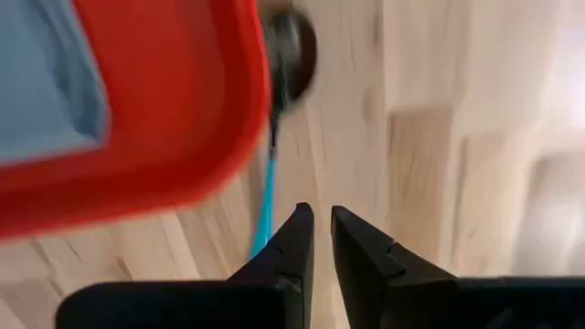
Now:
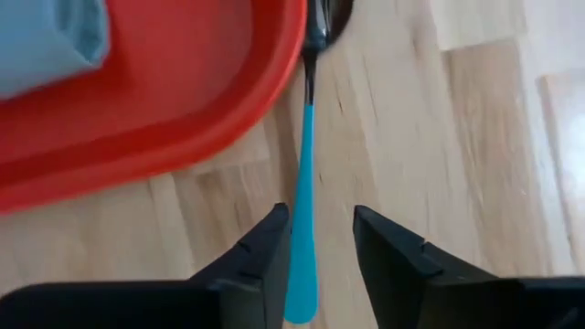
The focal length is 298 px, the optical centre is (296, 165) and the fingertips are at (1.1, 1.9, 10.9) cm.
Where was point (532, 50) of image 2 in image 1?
[462, 114]
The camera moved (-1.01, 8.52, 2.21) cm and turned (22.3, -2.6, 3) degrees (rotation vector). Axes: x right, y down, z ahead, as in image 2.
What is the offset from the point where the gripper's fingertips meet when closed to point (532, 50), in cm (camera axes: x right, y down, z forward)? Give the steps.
In image 1: (462, 114)
Lens distortion: small
Without the rotation = (462, 114) rotated by (-22.3, 2.6, -3) degrees = (481, 222)
Parallax in y = 222 - 50 = 172 px
Pixels from centre = 222 - 165 = 57 px
Depth = (focal length * move down - pixels from centre * move ahead) / parallax = (298 * 8.52 - 57 * 2.21) / 172 = (2538.96 - 125.97) / 172 = 2412.99 / 172 = 14.0 cm
Right of the camera = (x - centre x) * depth / focal length = (532 - 296) * 14.0 / 298 = 11.1 cm
Down from the camera = (y - centre y) * depth / focal length = (50 - 165) * 14.0 / 298 = -5.4 cm
From the fingertips = (right, down, depth) - fingertips = (11.1, -5.4, 14.0) - (1.1, 1.9, 10.9) = (10.0, -7.3, 3.1) cm
Between the fingers? no
